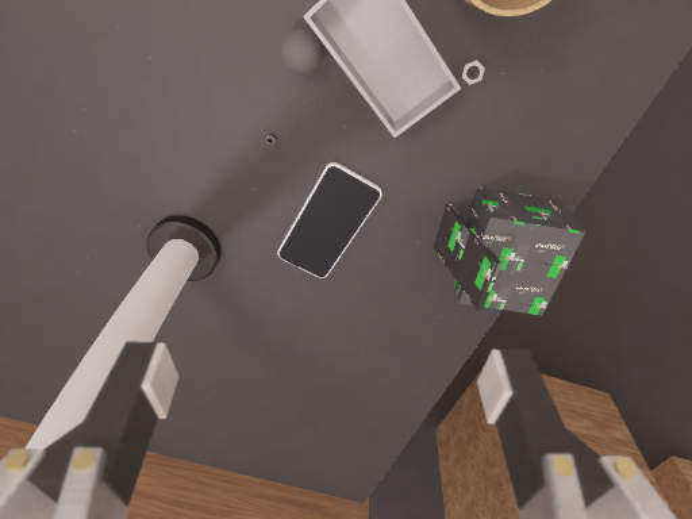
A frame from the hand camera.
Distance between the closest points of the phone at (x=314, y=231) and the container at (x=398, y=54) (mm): 66 mm
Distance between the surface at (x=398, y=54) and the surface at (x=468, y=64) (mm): 68 mm
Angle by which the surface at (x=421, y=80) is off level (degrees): 0°
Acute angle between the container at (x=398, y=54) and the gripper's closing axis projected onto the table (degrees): 49°
